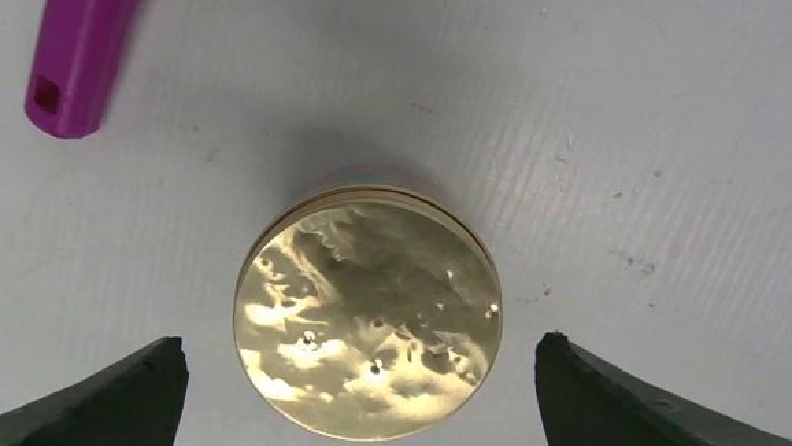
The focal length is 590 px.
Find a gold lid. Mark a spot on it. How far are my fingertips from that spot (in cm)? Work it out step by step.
Where the fingertips would meet: at (358, 347), depth ≈ 14.9 cm
Gold lid: at (369, 284), depth ≈ 17.6 cm
Forward = object depth − fingertip depth = 17.6 − 14.9 = 2.7 cm
Right of the fingertips ≈ 0.3 cm
Down from the fingertips ≈ -1.5 cm
Straight-line distance = √(forward² + right² + down²) = √(2.7² + 0.3² + (-1.5)²) = 3.1 cm
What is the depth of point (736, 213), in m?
0.234
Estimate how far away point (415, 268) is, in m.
0.174
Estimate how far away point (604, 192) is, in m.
0.234
